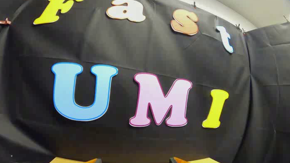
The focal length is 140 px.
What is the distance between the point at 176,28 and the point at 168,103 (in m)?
0.52

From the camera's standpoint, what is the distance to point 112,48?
2.122ft

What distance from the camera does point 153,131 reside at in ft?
2.23

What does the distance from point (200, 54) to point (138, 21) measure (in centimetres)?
43.1

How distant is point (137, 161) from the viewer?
67.1 cm

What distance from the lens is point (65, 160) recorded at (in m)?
0.56

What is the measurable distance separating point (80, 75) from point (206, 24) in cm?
90.4

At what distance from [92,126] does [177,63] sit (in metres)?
0.59

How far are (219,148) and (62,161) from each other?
1.10 metres

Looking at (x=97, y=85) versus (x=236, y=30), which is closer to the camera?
(x=97, y=85)

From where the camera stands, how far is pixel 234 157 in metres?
0.75

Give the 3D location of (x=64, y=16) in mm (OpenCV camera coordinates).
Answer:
(-449, -460, 591)

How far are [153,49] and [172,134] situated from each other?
0.56 m

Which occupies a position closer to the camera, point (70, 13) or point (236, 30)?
point (70, 13)

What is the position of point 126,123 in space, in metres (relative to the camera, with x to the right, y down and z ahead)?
(-0.093, 0.246, 0.645)

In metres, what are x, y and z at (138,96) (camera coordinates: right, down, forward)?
(-0.033, 0.085, 0.665)

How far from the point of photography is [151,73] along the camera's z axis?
68.9 cm

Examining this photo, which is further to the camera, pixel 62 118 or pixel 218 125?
pixel 218 125

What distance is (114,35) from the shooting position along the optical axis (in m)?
0.65

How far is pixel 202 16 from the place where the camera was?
817 millimetres

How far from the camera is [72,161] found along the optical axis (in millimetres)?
577
